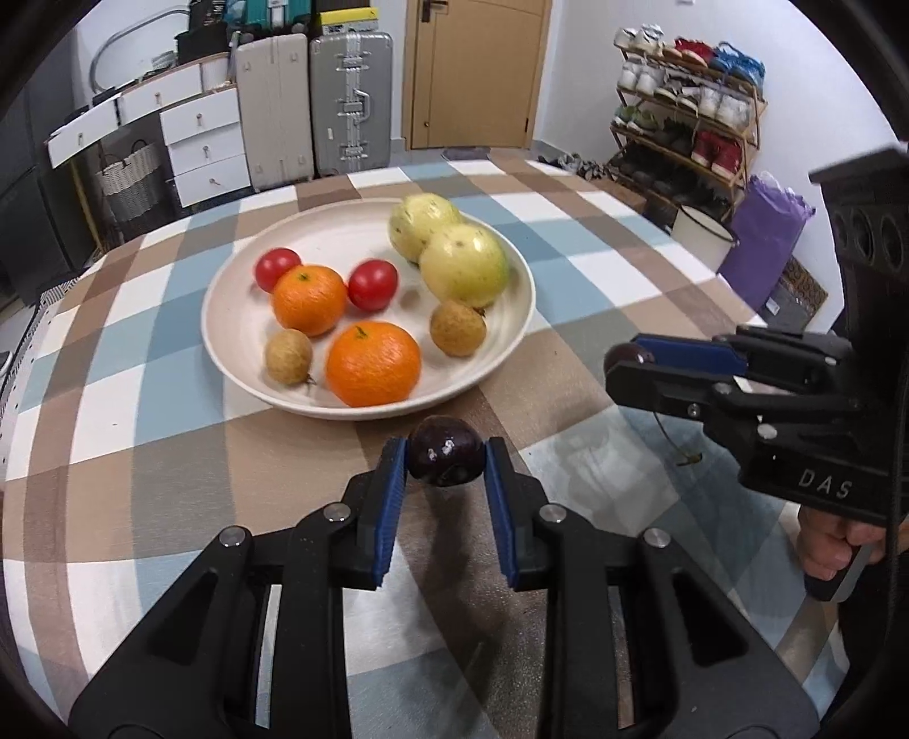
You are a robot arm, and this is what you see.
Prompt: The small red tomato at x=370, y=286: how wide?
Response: 0.027 m.

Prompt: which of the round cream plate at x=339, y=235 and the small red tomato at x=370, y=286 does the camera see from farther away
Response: The round cream plate.

